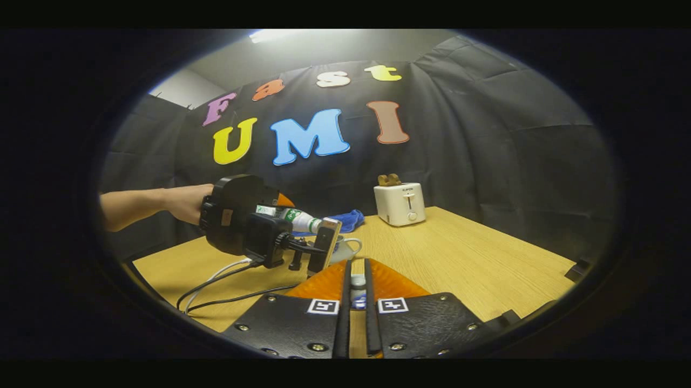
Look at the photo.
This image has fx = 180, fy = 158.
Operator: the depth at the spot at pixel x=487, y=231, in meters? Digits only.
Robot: 0.314
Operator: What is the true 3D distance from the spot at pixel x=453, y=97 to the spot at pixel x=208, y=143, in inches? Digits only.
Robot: 54.6
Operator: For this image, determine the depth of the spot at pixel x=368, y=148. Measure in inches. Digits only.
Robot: 28.2
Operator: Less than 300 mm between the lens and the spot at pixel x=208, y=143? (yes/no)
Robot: no
